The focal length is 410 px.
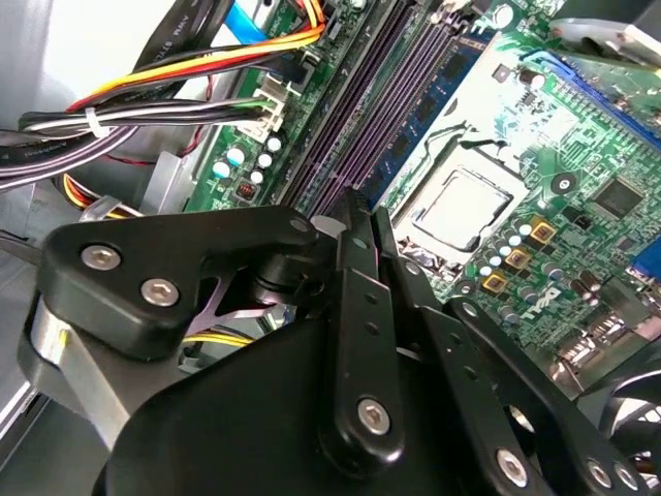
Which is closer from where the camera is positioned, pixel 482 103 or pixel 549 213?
pixel 482 103

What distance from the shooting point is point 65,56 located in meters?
0.185

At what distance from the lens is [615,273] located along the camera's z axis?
227 mm

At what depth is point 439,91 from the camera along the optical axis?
162 mm

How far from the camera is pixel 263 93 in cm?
15.5

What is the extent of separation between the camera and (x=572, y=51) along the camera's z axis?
15.4cm

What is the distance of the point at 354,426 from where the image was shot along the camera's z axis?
62mm

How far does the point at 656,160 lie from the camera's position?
0.635 ft

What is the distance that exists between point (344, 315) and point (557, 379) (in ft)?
0.764

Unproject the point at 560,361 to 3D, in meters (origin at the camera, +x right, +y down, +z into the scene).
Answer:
(0.147, 0.074, 0.257)

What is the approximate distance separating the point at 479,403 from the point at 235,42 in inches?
5.98

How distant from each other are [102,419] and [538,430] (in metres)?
0.093

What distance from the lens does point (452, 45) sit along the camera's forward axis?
16.3cm

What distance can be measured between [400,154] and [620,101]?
0.085 metres

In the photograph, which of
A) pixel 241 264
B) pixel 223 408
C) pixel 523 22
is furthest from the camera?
pixel 523 22

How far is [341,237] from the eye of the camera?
0.128 metres

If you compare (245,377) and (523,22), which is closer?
(245,377)

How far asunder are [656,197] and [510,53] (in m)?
0.111

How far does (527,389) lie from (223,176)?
0.147 metres

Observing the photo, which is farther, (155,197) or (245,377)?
(155,197)

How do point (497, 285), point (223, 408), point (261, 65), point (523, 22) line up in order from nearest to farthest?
point (223, 408), point (261, 65), point (523, 22), point (497, 285)

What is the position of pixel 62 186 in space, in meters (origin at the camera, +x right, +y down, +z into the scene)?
(-0.108, -0.024, 0.164)

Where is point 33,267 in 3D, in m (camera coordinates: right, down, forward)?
(-0.111, 0.008, 0.152)
